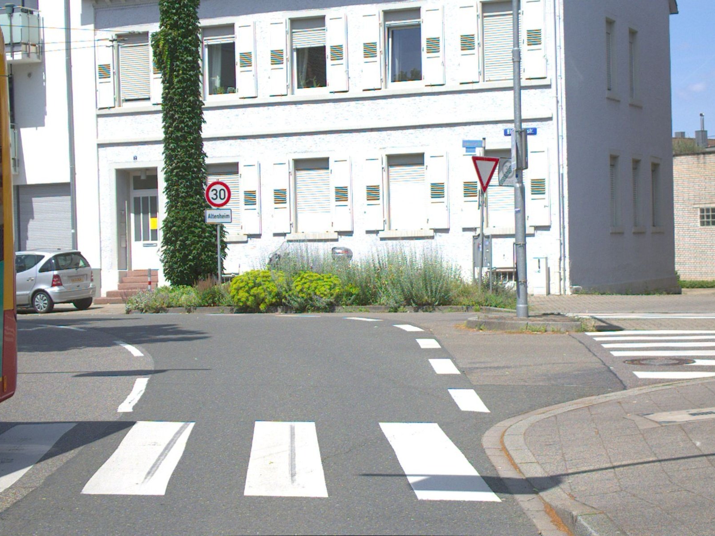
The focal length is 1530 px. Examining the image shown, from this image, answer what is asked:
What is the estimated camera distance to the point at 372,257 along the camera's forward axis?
38.7 meters

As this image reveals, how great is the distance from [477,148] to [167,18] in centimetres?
941

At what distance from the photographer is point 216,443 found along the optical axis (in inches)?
441

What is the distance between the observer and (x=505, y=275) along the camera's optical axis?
31.7 meters

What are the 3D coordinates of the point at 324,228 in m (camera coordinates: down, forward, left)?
(-1.00, 39.23, 0.84)

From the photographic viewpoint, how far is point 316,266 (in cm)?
3232

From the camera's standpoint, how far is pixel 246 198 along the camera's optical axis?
33618mm

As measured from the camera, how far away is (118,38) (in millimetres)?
41291

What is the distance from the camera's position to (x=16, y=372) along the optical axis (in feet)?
34.8

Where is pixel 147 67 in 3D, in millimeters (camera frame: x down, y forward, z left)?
(-5386, 41262, 5671)

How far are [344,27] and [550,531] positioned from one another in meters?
31.3

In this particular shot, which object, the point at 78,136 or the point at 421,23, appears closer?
the point at 421,23

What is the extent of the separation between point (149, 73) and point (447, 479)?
107ft

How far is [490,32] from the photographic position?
37.3m

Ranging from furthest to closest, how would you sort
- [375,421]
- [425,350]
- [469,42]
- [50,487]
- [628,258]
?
[628,258], [469,42], [425,350], [375,421], [50,487]

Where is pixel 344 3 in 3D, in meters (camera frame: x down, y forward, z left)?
(-6.67, 38.84, 0.33)

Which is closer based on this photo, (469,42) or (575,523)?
(575,523)

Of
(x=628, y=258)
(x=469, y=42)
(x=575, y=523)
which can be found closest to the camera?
(x=575, y=523)

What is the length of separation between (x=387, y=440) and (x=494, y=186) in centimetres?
1920

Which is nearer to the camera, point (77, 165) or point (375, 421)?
point (375, 421)

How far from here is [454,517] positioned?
28.4 feet

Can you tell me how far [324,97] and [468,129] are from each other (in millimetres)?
3953

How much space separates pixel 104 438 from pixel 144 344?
9236 mm
